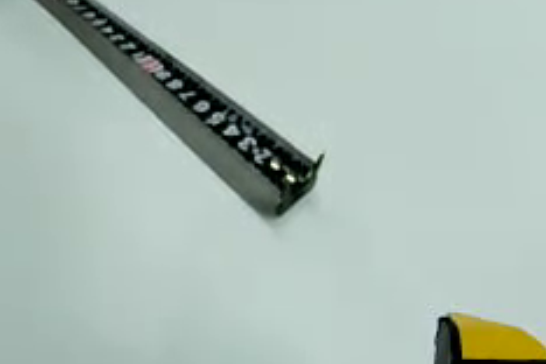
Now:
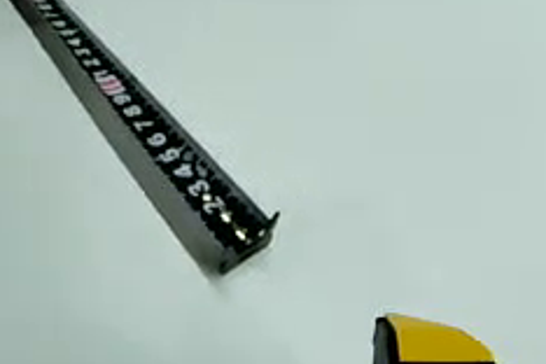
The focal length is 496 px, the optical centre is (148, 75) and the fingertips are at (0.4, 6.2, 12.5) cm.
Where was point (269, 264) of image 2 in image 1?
[316, 203]
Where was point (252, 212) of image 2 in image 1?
[297, 158]
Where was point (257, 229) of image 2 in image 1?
[305, 172]
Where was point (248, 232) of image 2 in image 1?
[297, 175]
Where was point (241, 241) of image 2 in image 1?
[293, 183]
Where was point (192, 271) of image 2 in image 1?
[249, 217]
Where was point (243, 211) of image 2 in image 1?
[290, 158]
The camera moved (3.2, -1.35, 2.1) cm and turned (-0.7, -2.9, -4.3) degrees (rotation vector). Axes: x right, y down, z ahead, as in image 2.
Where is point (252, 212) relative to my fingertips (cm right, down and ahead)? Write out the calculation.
In image 1: (297, 158)
Lens distortion: small
Corrected for the turn = (297, 158) rotated by (0.7, 2.9, 4.3) degrees = (318, 165)
Shift in x = 318 − 252 = 66 px
Pixels from centre = 318 − 148 = 170 px
Depth = (focal length × move right − pixels from centre × move ahead) / shift = (496 × 3.2 − 170 × 2.1) / 66 = (1587.2 − 357) / 66 = 1230.2 / 66 = 18.6 cm
Right of the camera ≈ 4.1 cm
Down from the camera ≈ 5.4 cm
Offset = (right, down, depth) − fingertips = (4.1, 5.4, 18.6) − (0.4, 6.2, 12.5) = (3.7, -0.8, 6.1) cm
If I closed now, would that point be between the fingertips? no
